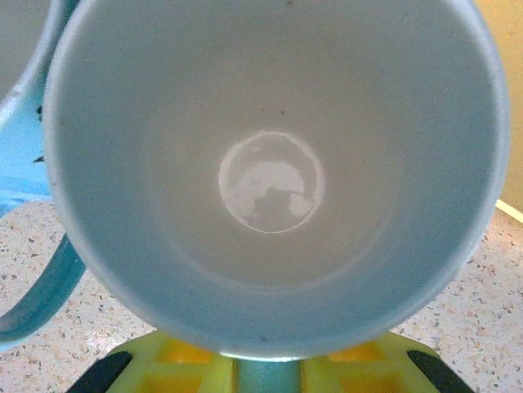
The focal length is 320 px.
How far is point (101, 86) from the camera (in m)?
0.064
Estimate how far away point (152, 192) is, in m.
0.079
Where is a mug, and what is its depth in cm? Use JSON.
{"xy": [276, 172], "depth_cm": 14.8}
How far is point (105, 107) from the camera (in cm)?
6.6
